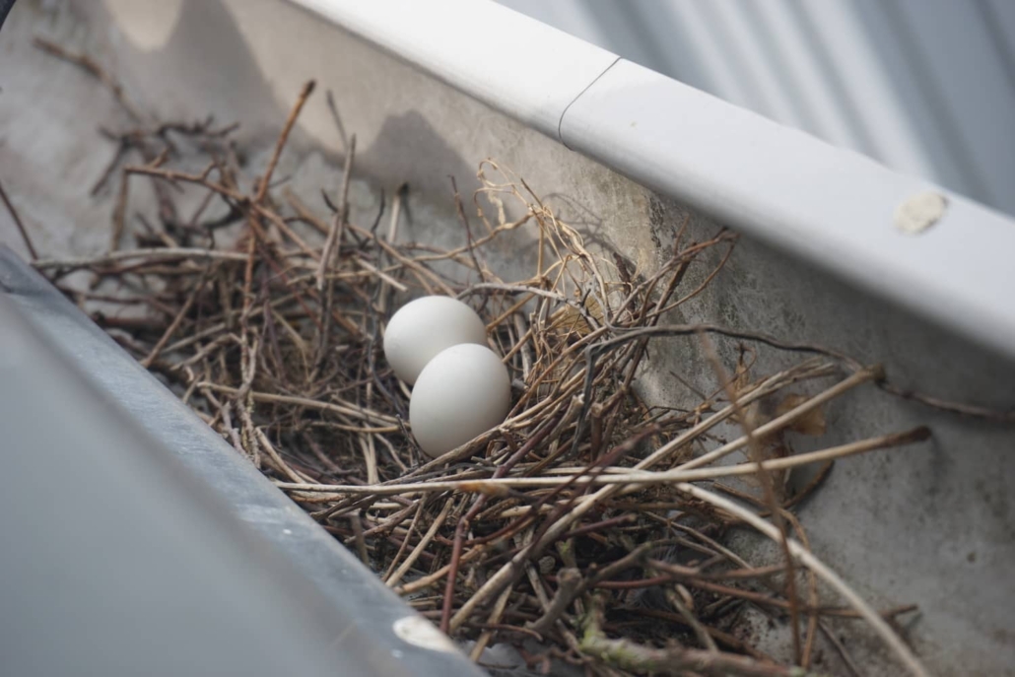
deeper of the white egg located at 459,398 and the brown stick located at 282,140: the brown stick
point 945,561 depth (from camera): 326 mm
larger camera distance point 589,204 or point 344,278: point 344,278
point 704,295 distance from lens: 389 mm
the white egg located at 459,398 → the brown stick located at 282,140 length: 199 mm
